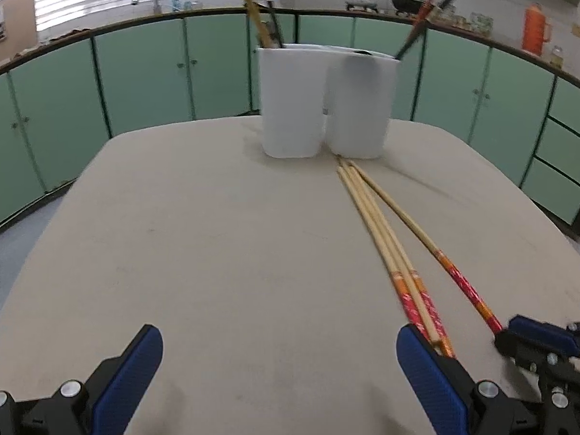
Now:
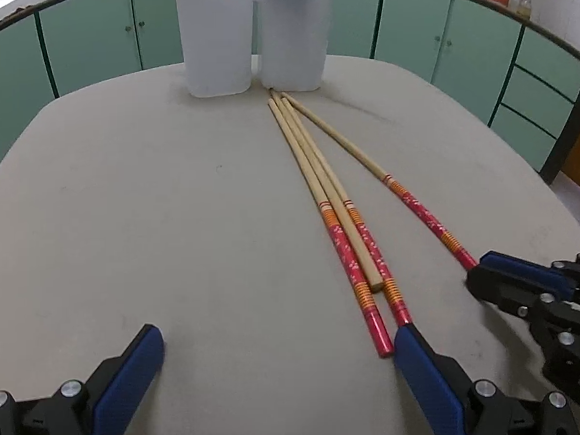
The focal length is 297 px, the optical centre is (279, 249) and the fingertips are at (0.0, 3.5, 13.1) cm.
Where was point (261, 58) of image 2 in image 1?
[330, 125]
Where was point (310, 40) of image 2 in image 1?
[376, 112]
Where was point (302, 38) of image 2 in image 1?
[369, 110]
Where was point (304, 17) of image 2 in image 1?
[373, 91]
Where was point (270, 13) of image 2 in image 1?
[342, 85]
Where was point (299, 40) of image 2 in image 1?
[367, 112]
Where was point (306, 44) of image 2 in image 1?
[372, 116]
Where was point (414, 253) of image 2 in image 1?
[460, 318]
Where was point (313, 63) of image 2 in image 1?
[377, 134]
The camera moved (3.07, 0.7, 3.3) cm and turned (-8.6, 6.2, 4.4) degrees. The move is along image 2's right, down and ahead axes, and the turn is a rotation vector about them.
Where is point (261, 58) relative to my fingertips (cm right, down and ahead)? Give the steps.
In image 1: (330, 125)
Lens distortion: too large to triangulate
Depth: about 24.8 cm
Right of the camera: about -1.8 cm
Down from the camera: about -18.7 cm
Offset = (right, down, depth) - fingertips = (-1.8, -18.7, 24.8) - (0.0, 3.5, 13.1) = (-1.8, -22.2, 11.7) cm
Would closing now pinch that exact spot? no
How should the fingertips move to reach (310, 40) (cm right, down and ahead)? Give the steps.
In image 1: (376, 112)
Lens distortion: too large to triangulate
Depth: about 22.7 cm
Right of the camera: about 2.9 cm
Down from the camera: about -19.6 cm
Offset = (right, down, depth) - fingertips = (2.9, -19.6, 22.7) - (0.0, 3.5, 13.1) = (2.9, -23.1, 9.6) cm
Would closing now pinch that exact spot? no
